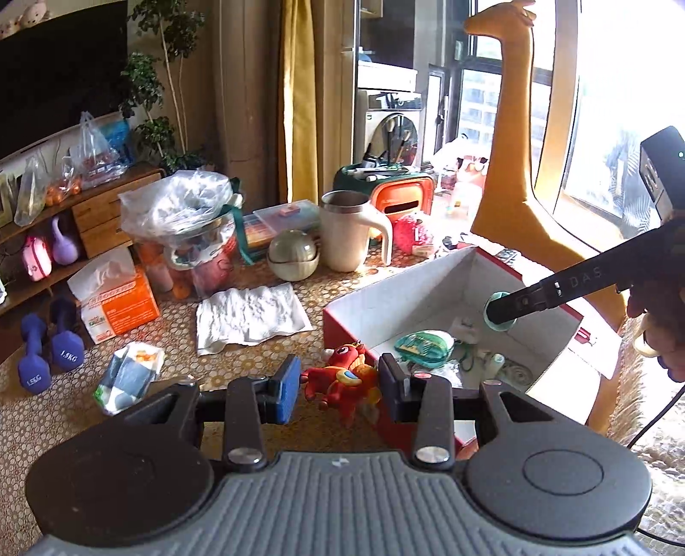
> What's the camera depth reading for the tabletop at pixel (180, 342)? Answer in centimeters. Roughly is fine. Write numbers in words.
forty-four centimetres
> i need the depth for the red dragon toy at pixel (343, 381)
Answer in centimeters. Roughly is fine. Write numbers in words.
thirteen centimetres
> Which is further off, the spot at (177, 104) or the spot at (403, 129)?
the spot at (403, 129)
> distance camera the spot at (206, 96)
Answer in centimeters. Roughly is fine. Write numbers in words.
one hundred forty-six centimetres
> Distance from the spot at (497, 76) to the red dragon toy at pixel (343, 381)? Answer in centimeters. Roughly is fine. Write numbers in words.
three hundred centimetres
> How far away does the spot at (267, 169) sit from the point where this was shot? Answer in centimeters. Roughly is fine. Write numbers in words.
one hundred seventy centimetres
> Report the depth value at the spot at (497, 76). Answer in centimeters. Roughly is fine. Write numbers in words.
two hundred eight centimetres
